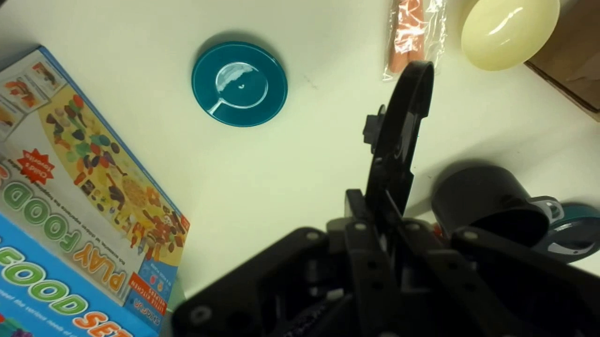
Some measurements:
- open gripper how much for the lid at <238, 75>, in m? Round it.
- 0.10 m.
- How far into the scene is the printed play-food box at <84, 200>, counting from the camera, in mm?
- 327 mm.
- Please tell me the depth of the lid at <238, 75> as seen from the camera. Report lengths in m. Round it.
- 0.35 m.
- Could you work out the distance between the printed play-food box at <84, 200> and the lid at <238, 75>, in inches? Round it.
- 8 in.
